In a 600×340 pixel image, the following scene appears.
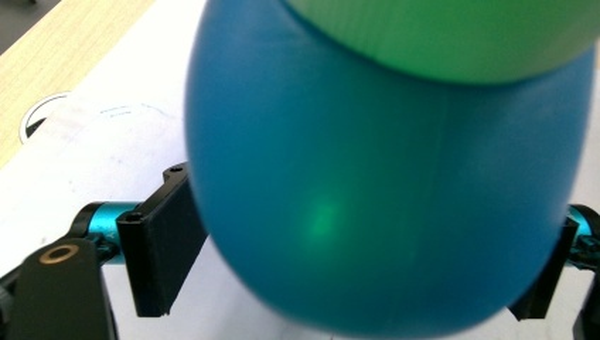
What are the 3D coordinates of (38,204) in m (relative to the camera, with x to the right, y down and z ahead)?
(-0.160, 0.021, 0.187)

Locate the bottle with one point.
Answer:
(382,186)

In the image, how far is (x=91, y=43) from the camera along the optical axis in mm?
262

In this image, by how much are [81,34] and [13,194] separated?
0.504 ft

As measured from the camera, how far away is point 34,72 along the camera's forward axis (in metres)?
0.247

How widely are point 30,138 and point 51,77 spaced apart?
71mm

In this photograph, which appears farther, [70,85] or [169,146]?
[70,85]

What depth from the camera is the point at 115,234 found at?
75 mm

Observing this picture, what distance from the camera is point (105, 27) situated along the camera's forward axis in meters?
0.269

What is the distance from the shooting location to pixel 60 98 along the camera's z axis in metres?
0.238

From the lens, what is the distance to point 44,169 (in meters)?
0.195

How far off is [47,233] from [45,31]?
190mm

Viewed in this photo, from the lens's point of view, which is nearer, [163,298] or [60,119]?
[163,298]

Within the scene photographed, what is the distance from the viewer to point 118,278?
174mm

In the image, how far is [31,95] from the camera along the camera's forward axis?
23.8 cm

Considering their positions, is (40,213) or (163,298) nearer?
(163,298)

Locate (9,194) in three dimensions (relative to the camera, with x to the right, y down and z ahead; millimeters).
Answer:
(-179, 15, 188)

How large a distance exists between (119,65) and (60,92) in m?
0.056
